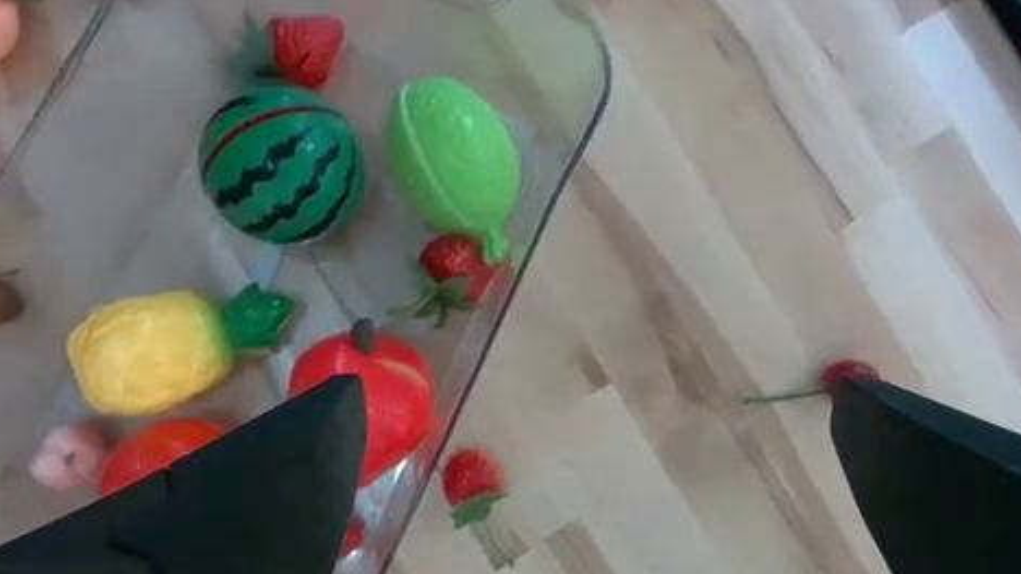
Q1. At what distance from the camera does the red tomato at pixel 175,437 appear (cm)?
A1. 26.9 cm

Q2. Longest side of the green fruit at pixel 457,162 — how long (cm)?
A2. 7.9 cm

Q3. Please work out how wide the yellow pineapple at pixel 155,348 is. Use cm.
A3. 4.2 cm

Q4. the striped green melon, width
Use cm.
A4. 5.8 cm

Q5. the green fruit at pixel 457,162 how wide
Use cm.
A5. 4.9 cm

Q6. distance camera the striped green melon
Use cm.
A6. 26.3 cm

